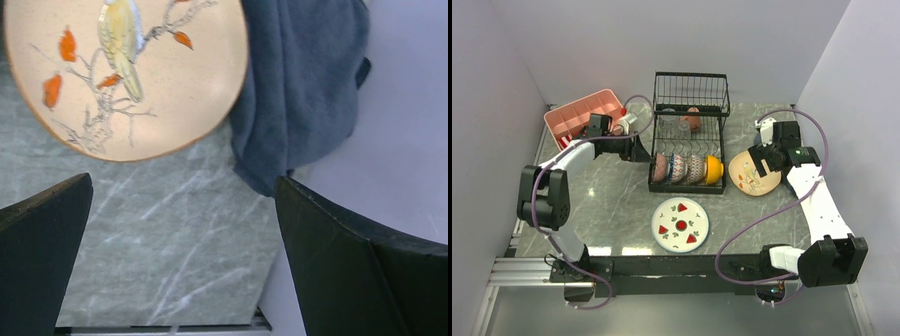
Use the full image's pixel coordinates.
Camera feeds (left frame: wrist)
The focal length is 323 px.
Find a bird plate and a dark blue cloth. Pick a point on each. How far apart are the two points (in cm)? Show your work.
Bird plate: at (125, 55), depth ≈ 28.5 cm
Dark blue cloth: at (297, 55), depth ≈ 33.7 cm
Gap across the image ≈ 17.0 cm
Depth gap = 33.7 - 28.5 = 5.2 cm
Total distance = sqrt(gap across the image^2 + depth gap^2) = sqrt(17.0^2 + 5.2^2) = 17.8 cm
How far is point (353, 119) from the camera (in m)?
0.37
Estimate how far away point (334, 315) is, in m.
0.09
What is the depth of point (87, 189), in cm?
14.4
